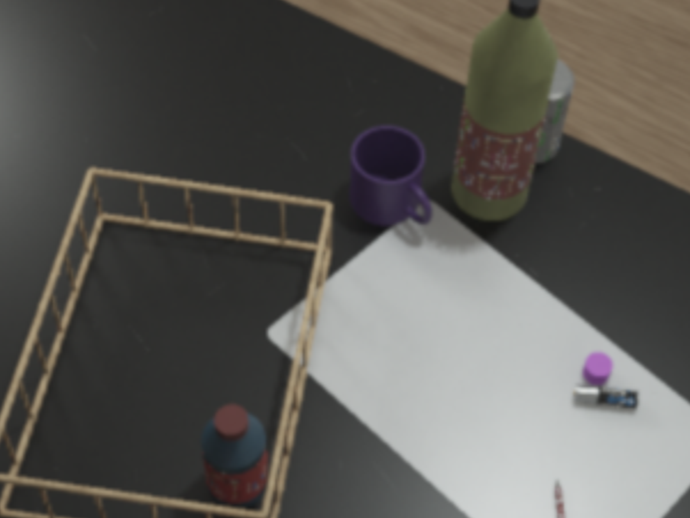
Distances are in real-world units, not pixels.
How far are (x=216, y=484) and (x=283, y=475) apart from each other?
0.077 meters

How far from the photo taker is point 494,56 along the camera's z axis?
128.6 centimetres

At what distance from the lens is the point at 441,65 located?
2.621 metres

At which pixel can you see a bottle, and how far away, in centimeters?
(234, 457), 120.4 centimeters

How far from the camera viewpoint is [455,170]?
1474 mm

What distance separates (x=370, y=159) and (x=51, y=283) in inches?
15.28

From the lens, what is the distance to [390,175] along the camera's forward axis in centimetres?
151.1

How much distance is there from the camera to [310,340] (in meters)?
1.382

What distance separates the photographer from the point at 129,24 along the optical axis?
5.380 feet

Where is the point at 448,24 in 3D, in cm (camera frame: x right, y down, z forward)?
(21.4, -48.7, 268.7)

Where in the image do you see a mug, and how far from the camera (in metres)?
[388,163], 1.506 metres

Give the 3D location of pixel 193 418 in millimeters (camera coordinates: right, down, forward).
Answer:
(-151, 160, 1337)

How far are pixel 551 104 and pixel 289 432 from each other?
46.1 cm

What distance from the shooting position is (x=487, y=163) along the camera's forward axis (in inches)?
55.18

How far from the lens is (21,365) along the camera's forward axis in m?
1.265
